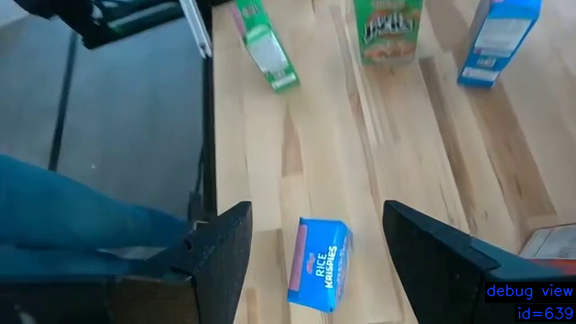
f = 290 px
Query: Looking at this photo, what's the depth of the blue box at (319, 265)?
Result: 24.1 cm
